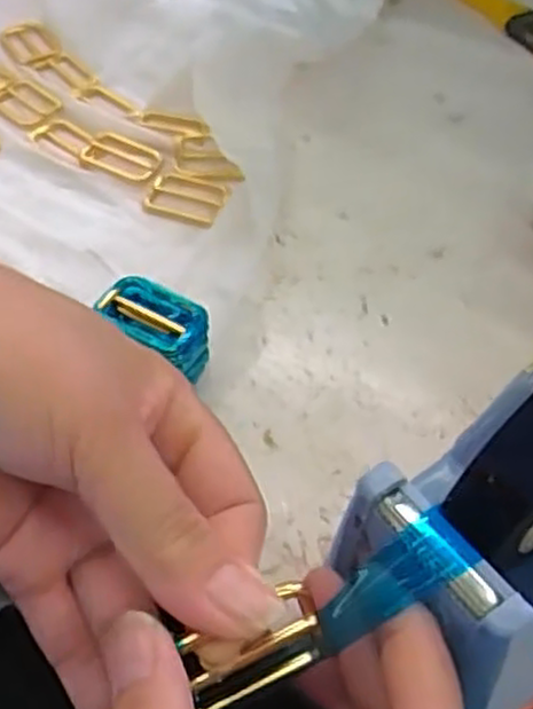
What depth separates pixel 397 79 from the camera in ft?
1.697

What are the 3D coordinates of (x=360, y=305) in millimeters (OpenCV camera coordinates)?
(44, -23, 402)

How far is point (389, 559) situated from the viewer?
0.771ft

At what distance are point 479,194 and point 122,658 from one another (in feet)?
1.079

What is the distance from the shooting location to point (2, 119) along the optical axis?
0.494 metres

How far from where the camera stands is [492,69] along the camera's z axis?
521mm

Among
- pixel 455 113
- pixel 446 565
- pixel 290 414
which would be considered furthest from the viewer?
pixel 455 113

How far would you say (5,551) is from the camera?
247 millimetres

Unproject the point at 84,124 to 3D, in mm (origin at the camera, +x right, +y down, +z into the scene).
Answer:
(-108, -137, 487)

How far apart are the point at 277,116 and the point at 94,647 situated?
1.031 ft

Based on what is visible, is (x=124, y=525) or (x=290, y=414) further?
(x=290, y=414)

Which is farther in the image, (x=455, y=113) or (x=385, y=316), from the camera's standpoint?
(x=455, y=113)

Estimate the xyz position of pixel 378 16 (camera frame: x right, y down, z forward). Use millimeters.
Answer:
(73, -222, 554)

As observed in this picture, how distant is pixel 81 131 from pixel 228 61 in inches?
3.79

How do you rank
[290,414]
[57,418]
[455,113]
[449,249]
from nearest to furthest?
[57,418]
[290,414]
[449,249]
[455,113]

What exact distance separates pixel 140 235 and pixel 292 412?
0.134 meters

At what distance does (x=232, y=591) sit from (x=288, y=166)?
11.54 inches

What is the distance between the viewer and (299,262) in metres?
0.420

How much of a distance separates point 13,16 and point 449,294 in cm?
35.1

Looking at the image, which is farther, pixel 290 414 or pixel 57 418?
pixel 290 414

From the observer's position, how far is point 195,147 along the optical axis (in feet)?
1.548

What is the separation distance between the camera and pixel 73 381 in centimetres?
20.8

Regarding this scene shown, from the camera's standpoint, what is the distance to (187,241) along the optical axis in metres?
0.430
